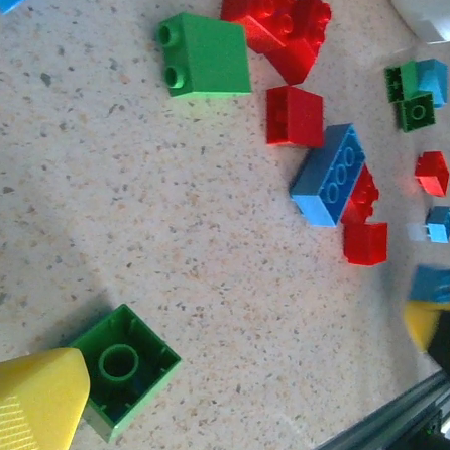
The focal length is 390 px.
Q1. In the camera view, which way is the light blue lego @ (321, 191) from the green lego @ (205, 49): left or right?
A1. right

Q2. fingertips past the light blue lego @ (321, 191) after moving the gripper 40 centimeters forward? Yes or no?
A2. Yes

